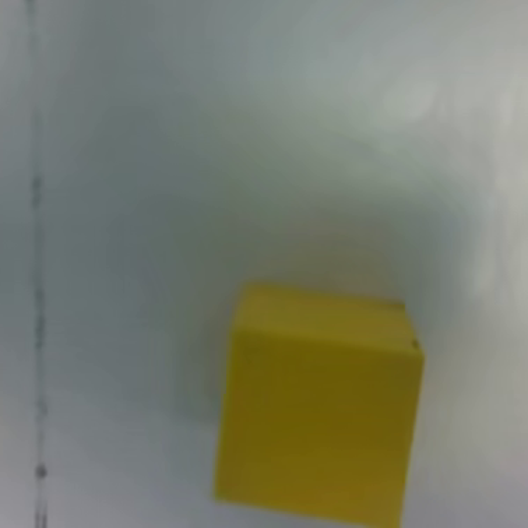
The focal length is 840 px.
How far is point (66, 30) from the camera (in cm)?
21.6
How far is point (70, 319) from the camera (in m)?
0.230
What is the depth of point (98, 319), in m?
0.230
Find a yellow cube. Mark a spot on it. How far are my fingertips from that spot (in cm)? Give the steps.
Where the fingertips would meet: at (257, 404), depth ≈ 12.4 cm
Yellow cube: at (317, 408), depth ≈ 18.9 cm
Forward = object depth − fingertip depth = 18.9 − 12.4 = 6.5 cm
Right of the fingertips ≈ 1.5 cm
Down from the fingertips ≈ 1.7 cm
Straight-line distance = √(forward² + right² + down²) = √(6.5² + 1.5² + 1.7²) = 6.9 cm
